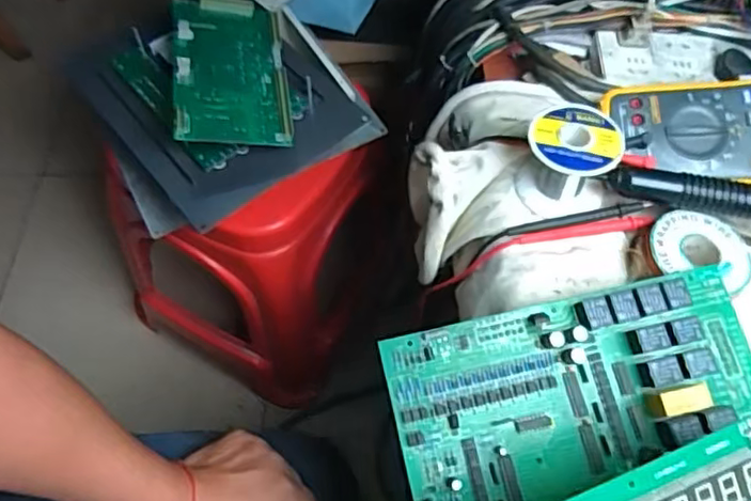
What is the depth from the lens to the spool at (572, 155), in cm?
47.4
